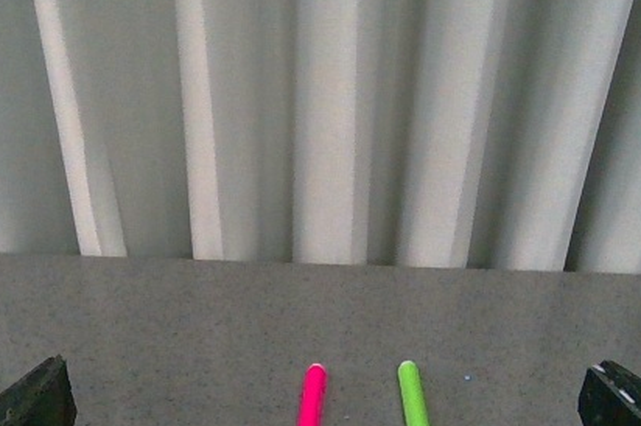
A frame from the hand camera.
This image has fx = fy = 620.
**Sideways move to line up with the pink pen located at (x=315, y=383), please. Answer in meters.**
right: 0.029

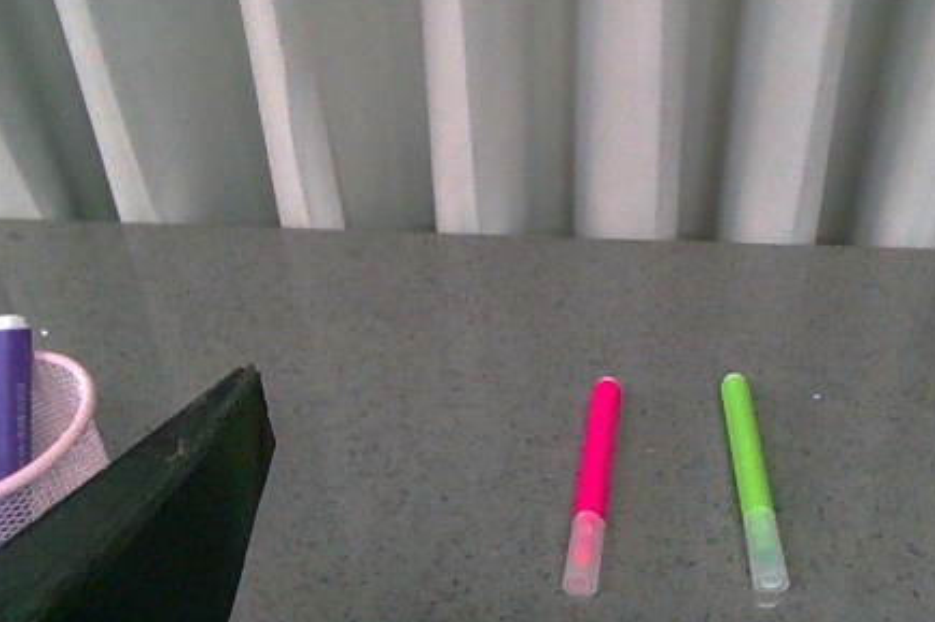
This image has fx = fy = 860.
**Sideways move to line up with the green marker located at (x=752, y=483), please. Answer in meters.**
right: 0.098

